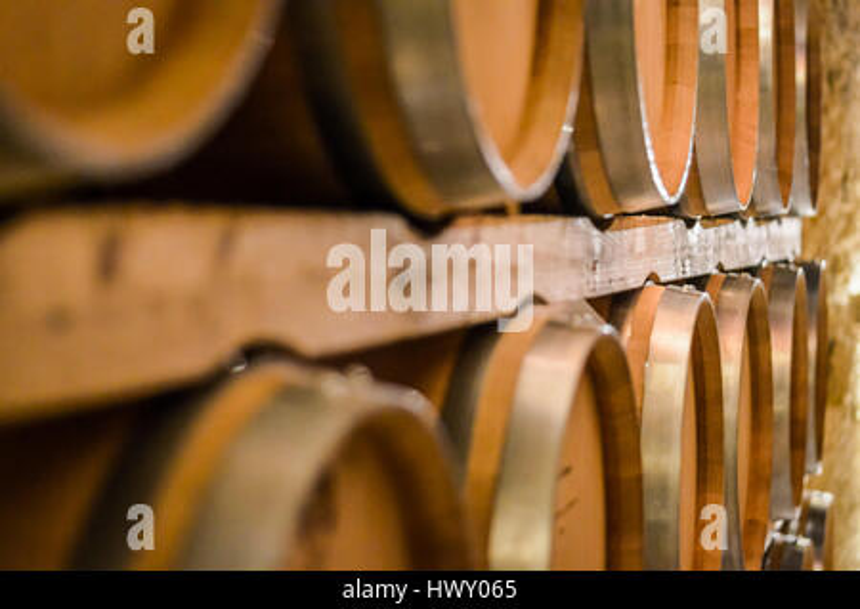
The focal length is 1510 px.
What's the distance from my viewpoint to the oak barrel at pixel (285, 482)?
The depth is 168 cm.
